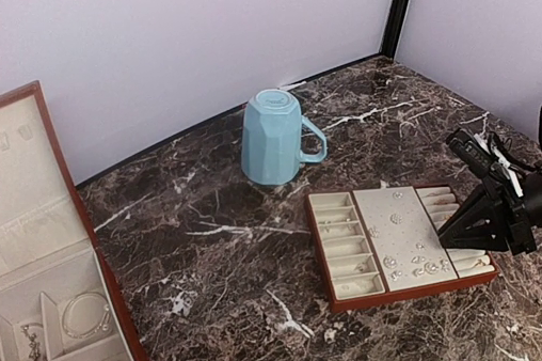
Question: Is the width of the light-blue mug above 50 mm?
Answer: yes

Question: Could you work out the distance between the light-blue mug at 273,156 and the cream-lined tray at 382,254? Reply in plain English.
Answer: The cream-lined tray at 382,254 lies at a distance from the light-blue mug at 273,156 of about 181 mm.

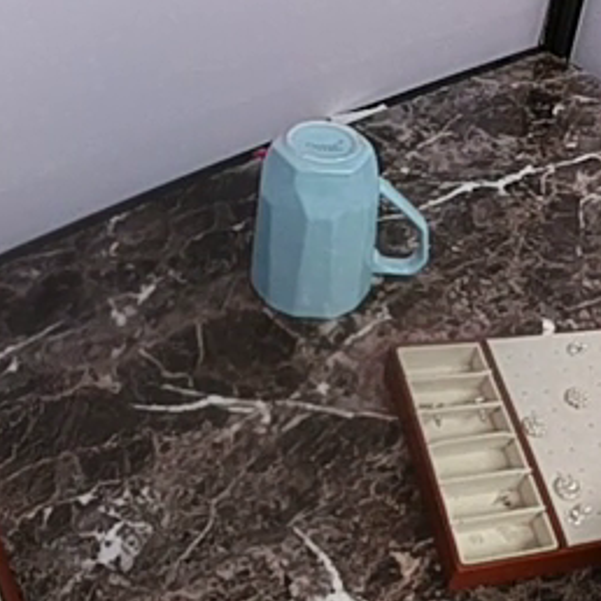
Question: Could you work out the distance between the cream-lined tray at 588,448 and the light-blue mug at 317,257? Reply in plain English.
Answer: The light-blue mug at 317,257 lies at a distance from the cream-lined tray at 588,448 of about 198 mm.

